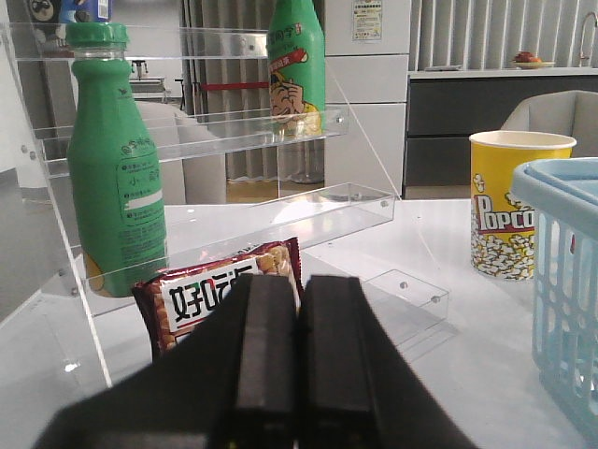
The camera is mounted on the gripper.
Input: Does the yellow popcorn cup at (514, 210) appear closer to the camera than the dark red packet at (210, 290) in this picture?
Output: No.
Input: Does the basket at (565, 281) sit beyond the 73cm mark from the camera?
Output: No.
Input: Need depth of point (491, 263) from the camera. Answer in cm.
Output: 60cm.
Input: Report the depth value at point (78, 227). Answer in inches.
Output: 14in.
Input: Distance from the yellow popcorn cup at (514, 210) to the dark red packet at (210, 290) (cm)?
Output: 39cm.
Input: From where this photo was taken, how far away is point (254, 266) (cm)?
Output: 37cm.
